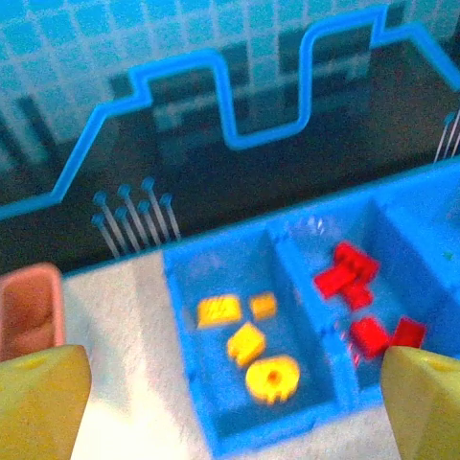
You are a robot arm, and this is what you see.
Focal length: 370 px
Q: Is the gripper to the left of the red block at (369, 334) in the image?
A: yes
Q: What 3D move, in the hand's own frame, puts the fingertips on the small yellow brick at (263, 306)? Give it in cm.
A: It's 4.0 cm right, 25.1 cm down and 33.9 cm forward in the gripper's frame.
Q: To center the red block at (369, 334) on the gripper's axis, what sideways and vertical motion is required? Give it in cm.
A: Aligning the claw with the red block at (369, 334) in gripper coordinates takes 16.8 cm right and 25.2 cm down.
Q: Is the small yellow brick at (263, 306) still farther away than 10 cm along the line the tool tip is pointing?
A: yes
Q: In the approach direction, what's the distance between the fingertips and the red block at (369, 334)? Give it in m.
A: That'd be 0.286 m.
